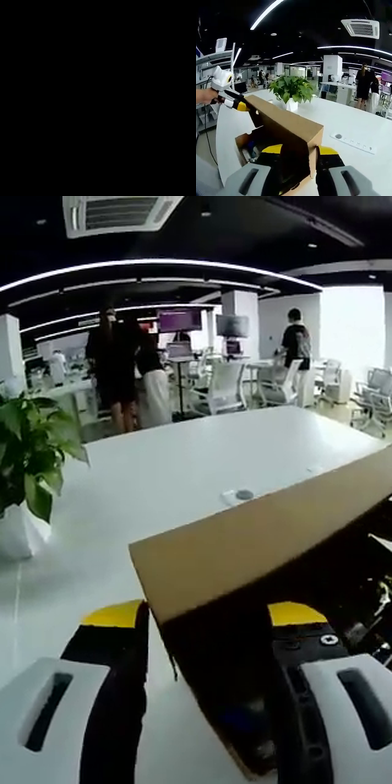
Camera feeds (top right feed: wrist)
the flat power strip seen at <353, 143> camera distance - 0.33 m
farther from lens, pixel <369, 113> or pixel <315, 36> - Pixel <315, 36>
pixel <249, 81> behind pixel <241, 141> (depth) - 4.72 m
